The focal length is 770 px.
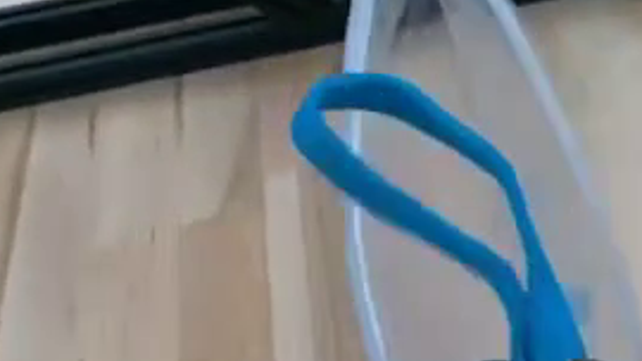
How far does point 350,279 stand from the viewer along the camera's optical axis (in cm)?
35.9

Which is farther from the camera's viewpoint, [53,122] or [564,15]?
[53,122]

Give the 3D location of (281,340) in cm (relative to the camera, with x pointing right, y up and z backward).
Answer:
(-1.6, -7.2, -34.7)

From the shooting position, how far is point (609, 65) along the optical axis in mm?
417

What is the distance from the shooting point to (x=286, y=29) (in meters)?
0.47

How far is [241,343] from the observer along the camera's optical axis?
352 millimetres

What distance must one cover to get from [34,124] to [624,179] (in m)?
0.33

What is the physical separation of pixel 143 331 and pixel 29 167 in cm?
14.2

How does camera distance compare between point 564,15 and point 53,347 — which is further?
point 564,15

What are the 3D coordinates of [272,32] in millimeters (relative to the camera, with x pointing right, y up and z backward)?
(-25, 86, -474)

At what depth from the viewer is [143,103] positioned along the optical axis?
1.566ft

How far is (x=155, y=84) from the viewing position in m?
0.49

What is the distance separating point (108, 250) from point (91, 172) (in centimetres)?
5.9

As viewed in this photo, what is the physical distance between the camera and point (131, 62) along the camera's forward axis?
0.48 m

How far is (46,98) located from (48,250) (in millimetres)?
115

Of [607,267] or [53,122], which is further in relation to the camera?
[53,122]

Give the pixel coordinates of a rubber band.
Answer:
[548,340]

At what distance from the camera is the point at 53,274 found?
404 mm
